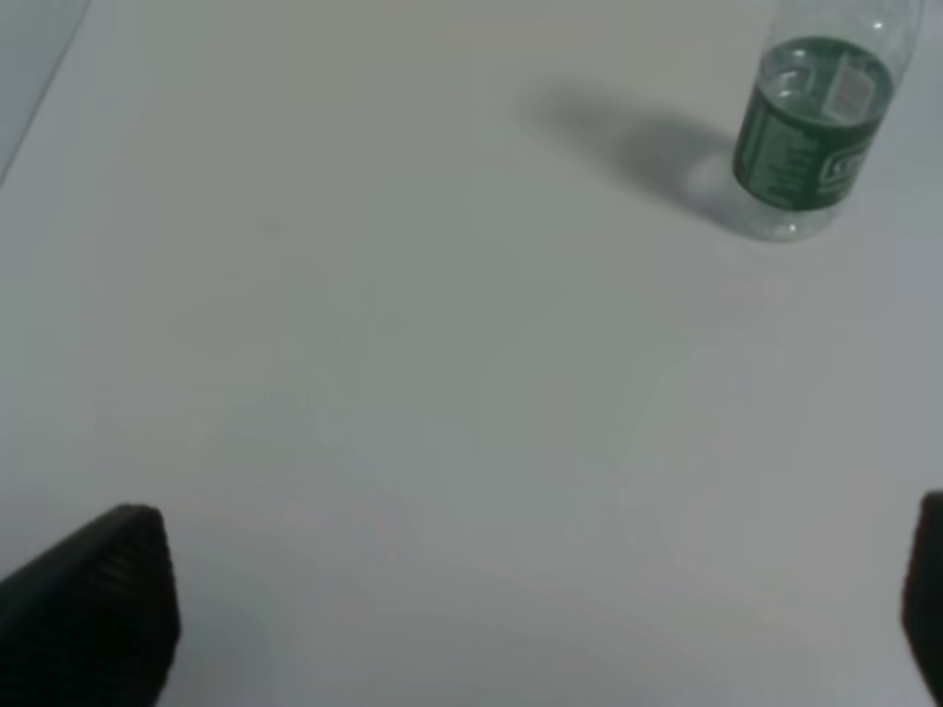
Query: In a per-half count of items, which half's total, left or right, does the bottle at pixel <836, 55> not add to?
Result: left
Query: Which side should I shove the bottle at pixel <836, 55> from, right or left, so it slides out of the frame across the more distant side edge?
Result: right
